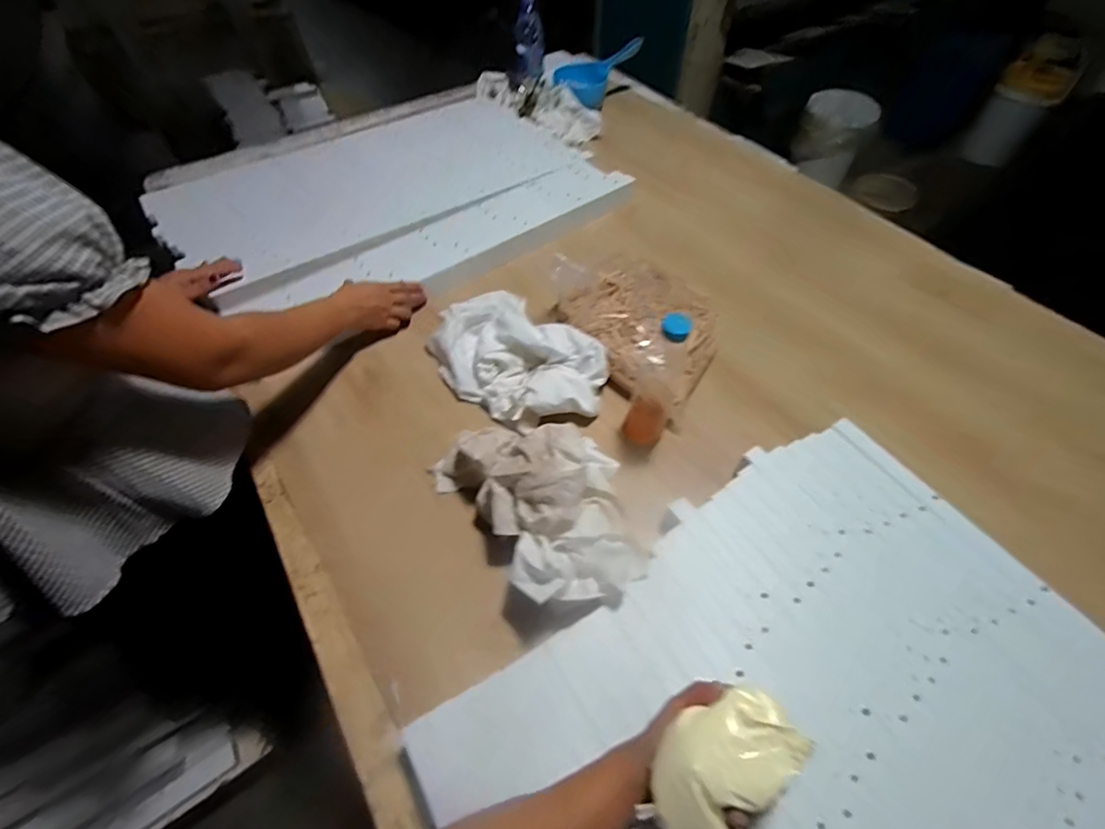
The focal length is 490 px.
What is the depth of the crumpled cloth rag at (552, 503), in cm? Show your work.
Edges: (431, 470), (616, 470)
True size ≈ 22.3 cm
Size in the image = 616 − 431 = 185 px
Distance from the camera = focal length × true size ÷ size in the image = 490 × 22.3 ÷ 185 = 59.1 cm
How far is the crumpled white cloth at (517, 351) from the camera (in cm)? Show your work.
Edges: (440, 322), (599, 410)
True size ≈ 27.7 cm
Size in the image = √((599 − 440)² + (410 − 322)²) = 182 px
Distance from the camera = focal length × true size ÷ size in the image = 490 × 27.7 ÷ 182 = 74.6 cm
